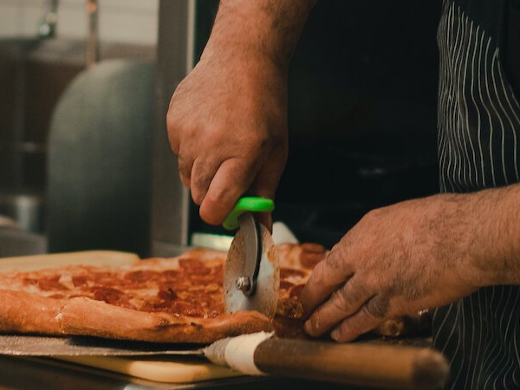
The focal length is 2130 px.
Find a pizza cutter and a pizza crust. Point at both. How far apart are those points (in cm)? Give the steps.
Pizza cutter: pixel (249, 260), depth ≈ 178.4 cm
Pizza crust: pixel (87, 311), depth ≈ 174.1 cm
Offset in the image plane ≈ 14.0 cm
Depth offset = 178.4 - 174.1 = 4.3 cm
Total distance = √(offset in the image plane² + depth offset²) = √(14.0² + 4.3²) = 14.6 cm
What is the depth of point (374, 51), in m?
2.210
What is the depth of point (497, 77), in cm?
167.6
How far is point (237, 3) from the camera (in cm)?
195.6
